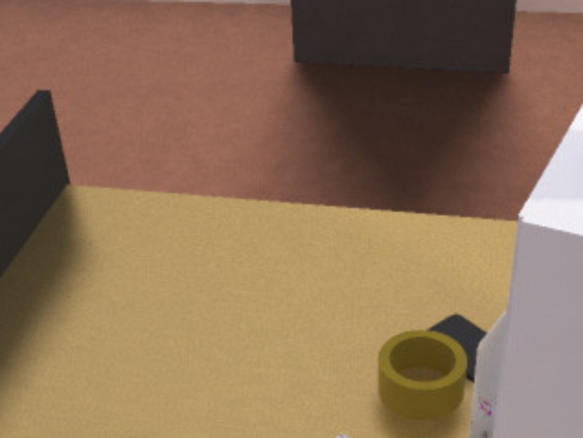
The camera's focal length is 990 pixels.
Please report the distance between the lens and point (574, 201).
0.57 meters
Depth reading at point (407, 153)?
2.97 meters
From this vantage point, how far off is point (114, 280)?
1.35 meters
Check the photo: how much farther is point (416, 253) than point (433, 348)?
0.21 meters
Which is closer to the camera if you compare point (523, 183) and point (572, 175)?
point (572, 175)
Distance of point (572, 175) relative to point (407, 153)?
2.39 meters
What distance is there between point (416, 253) and point (523, 183)?
1.52 meters
